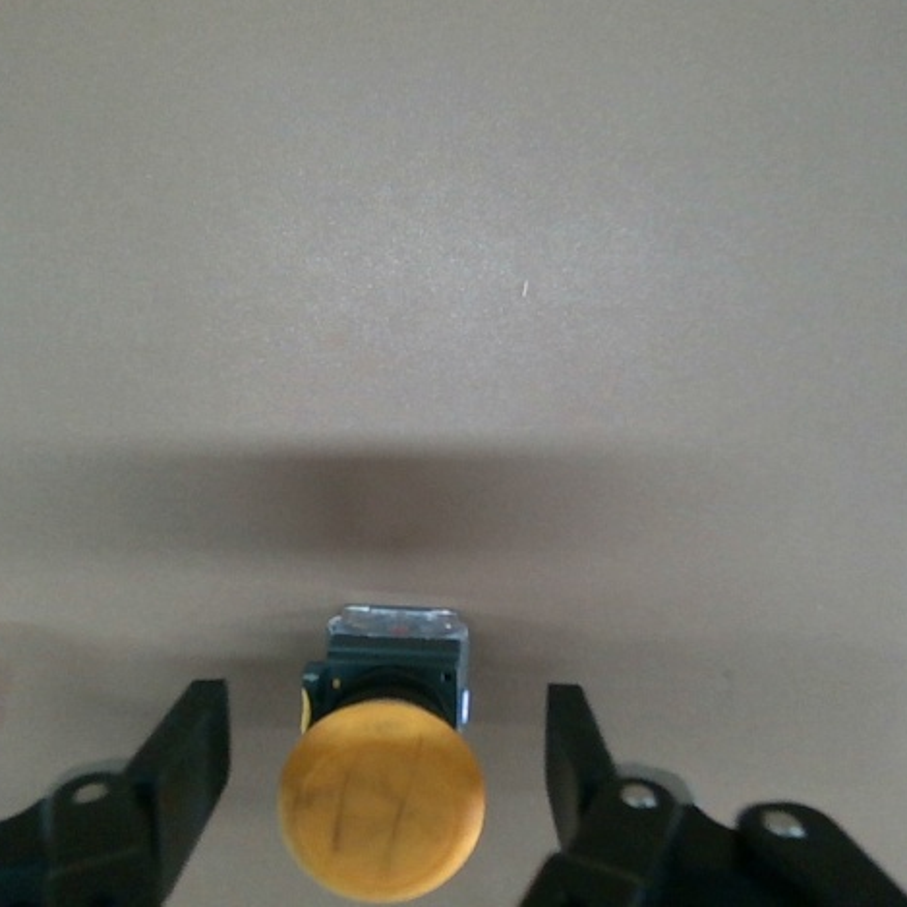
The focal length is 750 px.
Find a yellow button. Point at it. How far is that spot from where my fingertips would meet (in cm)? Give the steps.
Where the fingertips would meet: at (392, 718), depth ≈ 16.4 cm
Yellow button: at (383, 786), depth ≈ 13.5 cm
Forward = object depth - fingertip depth = 13.5 - 16.4 = -2.9 cm
Right of the fingertips ≈ 0.0 cm
Down from the fingertips ≈ 0.2 cm
Distance = √(forward² + right² + down²) = √((-2.9)² + 0.0² + 0.2²) = 2.9 cm
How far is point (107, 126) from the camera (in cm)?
20.0
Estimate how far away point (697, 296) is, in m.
0.207
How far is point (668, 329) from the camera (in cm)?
20.7
